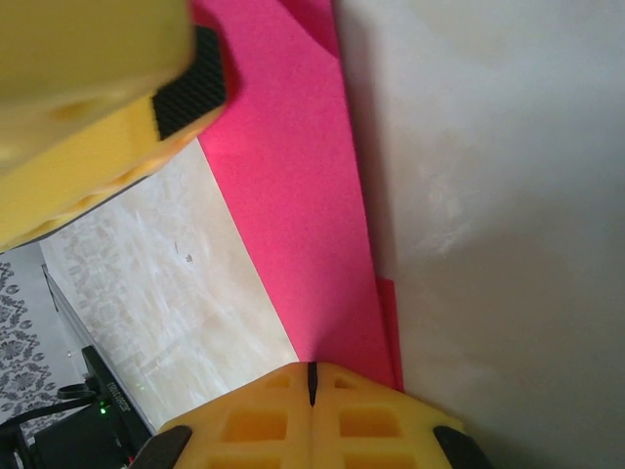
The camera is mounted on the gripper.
the spot at (11, 346) depth from viewpoint (inches): 21.4
the spot at (302, 227) depth (inches): 3.1
the spot at (38, 259) or the spot at (10, 234) nearer camera: spot at (10, 234)
camera-to-spot at (3, 231) distance (inches): 2.8
the spot at (354, 103) distance from lens (inches): 2.5
